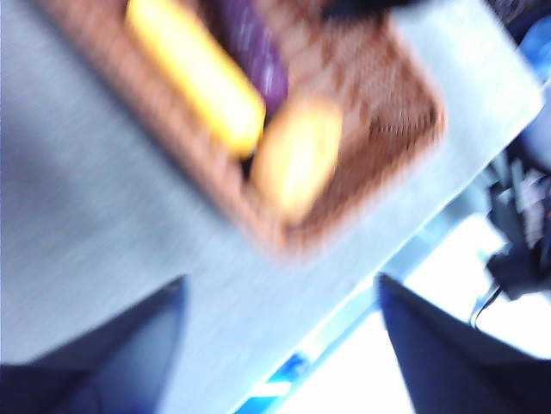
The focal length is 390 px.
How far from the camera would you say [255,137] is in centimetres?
30.1

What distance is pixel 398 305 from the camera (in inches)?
3.69

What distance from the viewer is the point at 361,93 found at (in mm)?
387

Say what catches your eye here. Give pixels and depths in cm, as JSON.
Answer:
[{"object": "basket", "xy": [379, 130], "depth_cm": 39.3}]

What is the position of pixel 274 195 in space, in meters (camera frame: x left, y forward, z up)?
(0.006, 0.290, 0.009)

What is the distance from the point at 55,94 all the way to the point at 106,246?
13.2 cm

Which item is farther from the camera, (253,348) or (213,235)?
(213,235)

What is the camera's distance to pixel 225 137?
0.292 meters

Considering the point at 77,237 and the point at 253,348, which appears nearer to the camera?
the point at 253,348

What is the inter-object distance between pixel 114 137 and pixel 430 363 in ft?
1.035

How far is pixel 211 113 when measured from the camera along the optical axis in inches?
11.36

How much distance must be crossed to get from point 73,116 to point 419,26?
514mm

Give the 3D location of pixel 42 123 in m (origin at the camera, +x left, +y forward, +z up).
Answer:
(0.187, 0.307, 0.065)

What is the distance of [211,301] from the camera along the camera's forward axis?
324 mm

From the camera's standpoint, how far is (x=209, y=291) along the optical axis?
1.070 ft

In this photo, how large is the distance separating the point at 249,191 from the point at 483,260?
358 mm

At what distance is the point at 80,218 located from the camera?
0.298 metres

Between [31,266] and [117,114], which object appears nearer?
[31,266]
